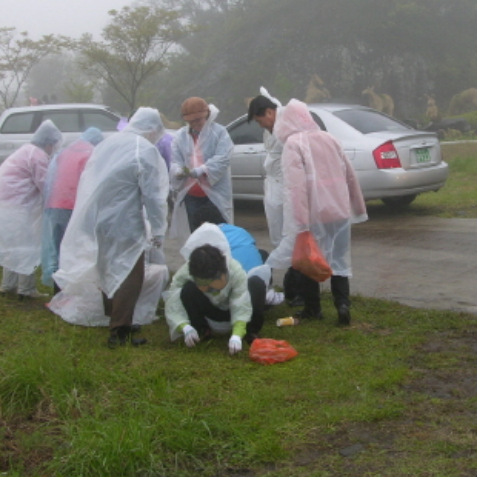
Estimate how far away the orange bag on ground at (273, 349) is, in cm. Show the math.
Edge pixels: (248, 351), (297, 351)
True size ≈ 29.0 cm
Size in the image = 297 − 248 = 49 px
Focal length ≈ 750 px
Depth = focal length × true size ÷ size in the image = 750 × 29.0 ÷ 49 = 443.9 cm
